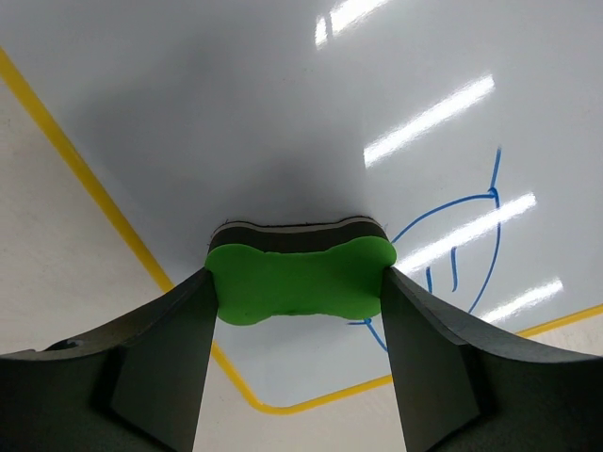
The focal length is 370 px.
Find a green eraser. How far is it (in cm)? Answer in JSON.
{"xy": [311, 268], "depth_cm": 13.9}
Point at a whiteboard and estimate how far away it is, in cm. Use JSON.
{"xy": [443, 120], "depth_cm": 13.3}
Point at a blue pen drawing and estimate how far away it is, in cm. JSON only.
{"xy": [493, 193], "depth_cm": 14.9}
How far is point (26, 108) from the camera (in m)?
0.120
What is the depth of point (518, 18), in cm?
11.8
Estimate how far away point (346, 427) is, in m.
0.220
